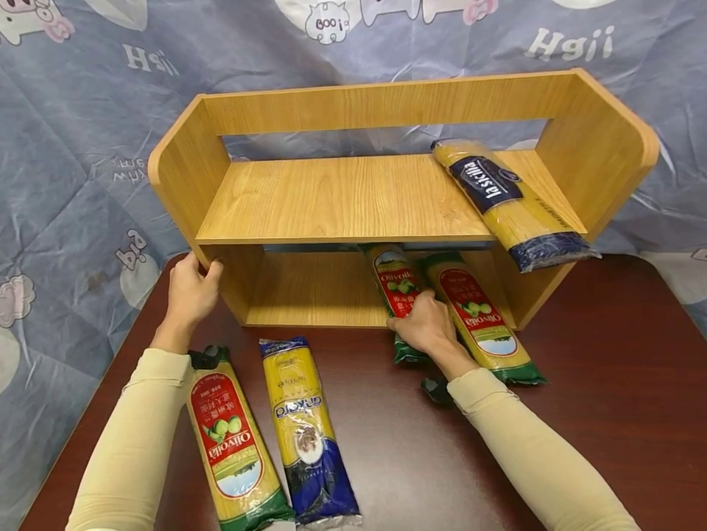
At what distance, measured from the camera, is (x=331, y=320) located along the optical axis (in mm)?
647

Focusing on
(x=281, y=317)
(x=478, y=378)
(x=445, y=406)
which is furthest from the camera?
(x=281, y=317)

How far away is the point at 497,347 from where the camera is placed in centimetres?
56.6

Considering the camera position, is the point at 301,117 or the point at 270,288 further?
the point at 270,288

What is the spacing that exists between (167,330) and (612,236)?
801mm

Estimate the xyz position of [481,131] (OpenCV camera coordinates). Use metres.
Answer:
(0.203, -0.237, 0.575)

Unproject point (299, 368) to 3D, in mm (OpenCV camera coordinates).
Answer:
(-88, 185, 559)

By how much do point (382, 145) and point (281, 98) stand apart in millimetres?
171

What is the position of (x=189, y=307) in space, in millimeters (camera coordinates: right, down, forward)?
(-215, 62, 441)

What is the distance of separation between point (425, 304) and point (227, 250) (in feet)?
1.058

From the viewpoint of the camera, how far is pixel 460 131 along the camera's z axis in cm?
57.4

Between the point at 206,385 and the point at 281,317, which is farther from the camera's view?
the point at 281,317

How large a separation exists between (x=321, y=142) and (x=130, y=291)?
536mm

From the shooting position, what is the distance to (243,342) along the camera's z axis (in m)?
0.639

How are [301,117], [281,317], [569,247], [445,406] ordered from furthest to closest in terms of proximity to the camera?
[281,317] → [445,406] → [301,117] → [569,247]

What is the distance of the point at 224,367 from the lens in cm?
57.0

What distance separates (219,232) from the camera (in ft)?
1.492

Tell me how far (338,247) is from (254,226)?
444 millimetres

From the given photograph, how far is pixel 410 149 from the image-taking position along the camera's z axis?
0.565 m

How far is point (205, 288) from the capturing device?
0.463 meters

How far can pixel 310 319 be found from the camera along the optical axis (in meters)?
0.649

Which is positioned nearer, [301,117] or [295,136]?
[301,117]

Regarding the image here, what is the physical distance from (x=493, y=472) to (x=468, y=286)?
317 mm
